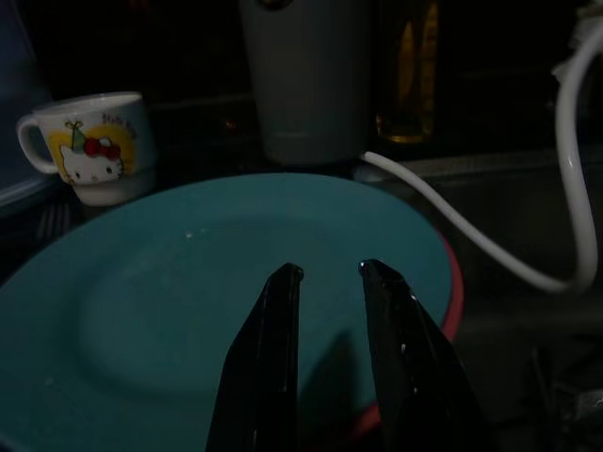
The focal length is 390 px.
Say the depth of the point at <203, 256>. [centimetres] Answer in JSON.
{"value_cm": 22.9}

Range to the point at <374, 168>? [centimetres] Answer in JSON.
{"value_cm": 38.9}

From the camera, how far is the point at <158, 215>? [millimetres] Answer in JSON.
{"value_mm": 263}

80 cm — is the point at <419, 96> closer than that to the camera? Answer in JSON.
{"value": true}

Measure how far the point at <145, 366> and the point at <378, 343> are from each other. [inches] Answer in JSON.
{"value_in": 4.4}

